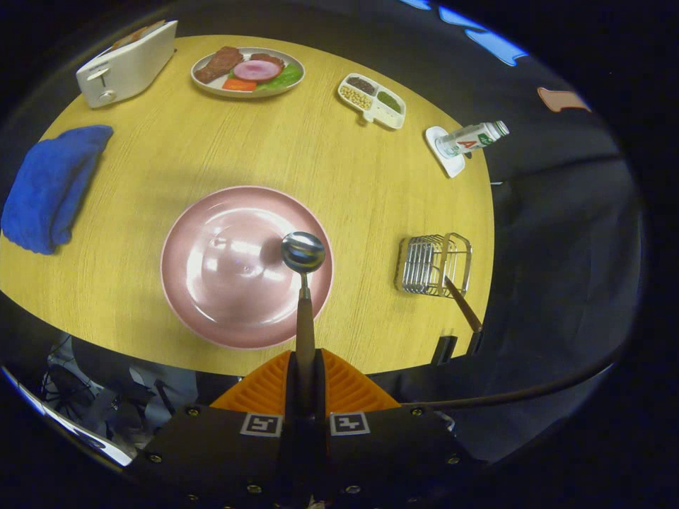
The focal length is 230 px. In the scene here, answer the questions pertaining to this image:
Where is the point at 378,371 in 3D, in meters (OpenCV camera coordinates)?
(0.078, 0.241, 0.368)

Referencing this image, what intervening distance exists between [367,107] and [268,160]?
0.858 ft

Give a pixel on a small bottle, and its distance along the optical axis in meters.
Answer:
(472, 138), 0.392 meters

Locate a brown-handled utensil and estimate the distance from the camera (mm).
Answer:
[462,305], 284 mm

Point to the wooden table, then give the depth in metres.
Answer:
[148,177], 0.207 metres

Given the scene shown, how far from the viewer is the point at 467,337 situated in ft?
1.760

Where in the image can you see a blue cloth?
(52,187)

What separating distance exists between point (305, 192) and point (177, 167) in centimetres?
18.5

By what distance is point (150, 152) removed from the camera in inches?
8.07

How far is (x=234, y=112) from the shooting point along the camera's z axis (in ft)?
0.867

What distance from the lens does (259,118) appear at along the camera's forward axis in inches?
11.17

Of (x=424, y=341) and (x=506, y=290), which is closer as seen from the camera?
(x=424, y=341)

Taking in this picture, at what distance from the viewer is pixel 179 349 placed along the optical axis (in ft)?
0.706

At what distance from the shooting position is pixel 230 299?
0.249 meters

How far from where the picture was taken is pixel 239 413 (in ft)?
0.197

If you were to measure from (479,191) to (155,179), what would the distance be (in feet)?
2.475

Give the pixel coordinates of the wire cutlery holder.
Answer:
[434, 265]

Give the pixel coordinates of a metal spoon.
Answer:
[303,268]

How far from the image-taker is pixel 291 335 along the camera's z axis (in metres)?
0.258

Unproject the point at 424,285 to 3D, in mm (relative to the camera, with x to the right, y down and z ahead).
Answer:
(138, 55, 354)

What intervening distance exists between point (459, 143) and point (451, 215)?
0.199 meters

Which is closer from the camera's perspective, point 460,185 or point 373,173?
point 373,173

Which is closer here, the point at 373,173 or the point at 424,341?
the point at 373,173
